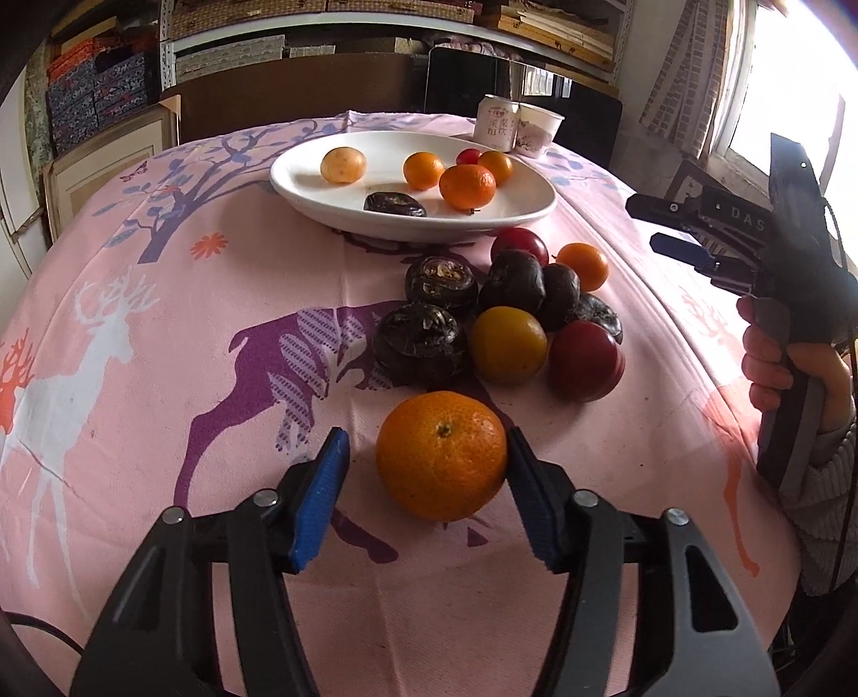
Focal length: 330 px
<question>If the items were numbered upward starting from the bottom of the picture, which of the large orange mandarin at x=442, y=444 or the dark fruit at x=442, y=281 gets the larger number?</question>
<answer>The dark fruit.</answer>
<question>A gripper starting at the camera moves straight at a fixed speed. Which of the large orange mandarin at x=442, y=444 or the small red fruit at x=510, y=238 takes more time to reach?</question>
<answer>The small red fruit.</answer>
